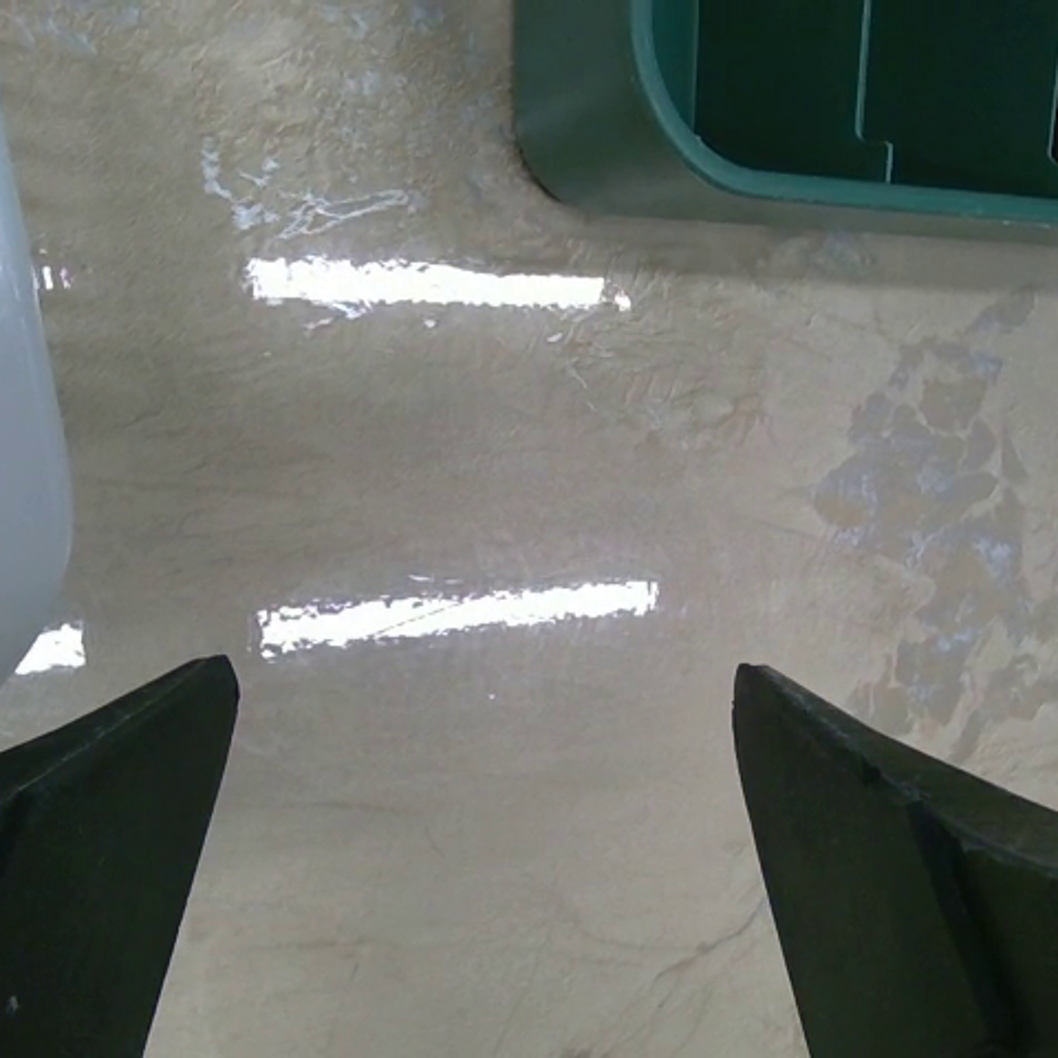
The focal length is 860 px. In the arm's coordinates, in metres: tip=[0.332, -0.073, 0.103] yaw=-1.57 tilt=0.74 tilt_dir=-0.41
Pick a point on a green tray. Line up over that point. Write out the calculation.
Green tray: pixel (770, 111)
Going straight down, the gripper lands at: (376, 569)
Error right in the picture ≈ 0.092 m
Error up in the picture ≈ 0.117 m
Picture right, in the arm's axes = (cos(yaw), sin(yaw)) = (cos(-1.57), sin(-1.57)) = (0.001, -1.000)
Picture up, in the arm's axes = (-sin(yaw), cos(yaw)) = (1.000, 0.001)
Move = error right × picture right + error up × picture up = 0.092 × (0.001, -1.000) + 0.117 × (1.000, 0.001) = (0.117, -0.092) m
New position = tip + move = (0.332, -0.073) + (0.117, -0.092) = (0.449, -0.165) m
Distance to move = √(0.117² + (-0.092)²) = 0.149 m
Already lined up (within 0.02 m)? 0.149 ≥ 0.02, so no
